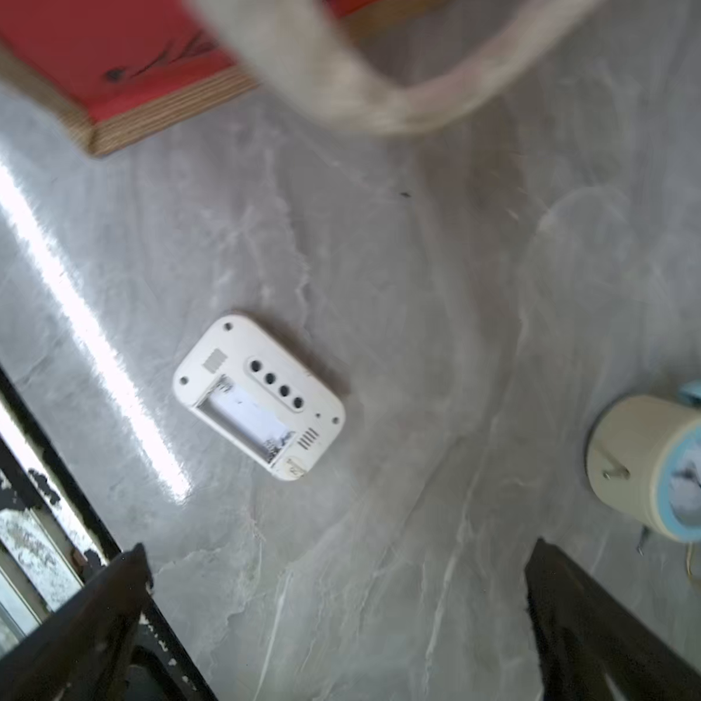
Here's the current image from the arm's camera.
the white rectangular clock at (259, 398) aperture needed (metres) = 0.055
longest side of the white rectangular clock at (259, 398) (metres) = 0.089
